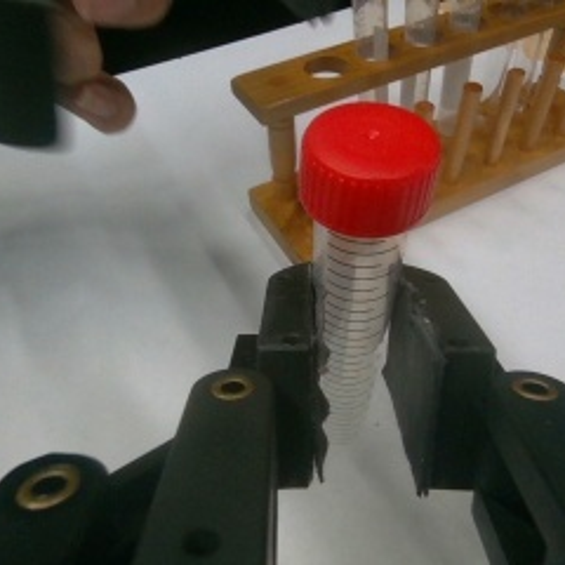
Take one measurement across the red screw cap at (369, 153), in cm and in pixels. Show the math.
Actual size ≈ 1.7 cm
Edges: (369, 104), (369, 236)
Size in the image = 236 − 104 = 132 px
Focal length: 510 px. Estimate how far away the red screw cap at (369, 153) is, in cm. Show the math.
Depth = focal length × actual size ÷ size in the image = 510 × 1.7 ÷ 132 = 6.6 cm
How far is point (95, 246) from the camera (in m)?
0.30
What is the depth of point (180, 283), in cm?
27.5
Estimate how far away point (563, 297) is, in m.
0.26
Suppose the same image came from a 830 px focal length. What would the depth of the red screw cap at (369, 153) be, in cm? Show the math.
Depth = focal length × actual size ÷ size in the image = 830 × 1.7 ÷ 132 = 10.7 cm
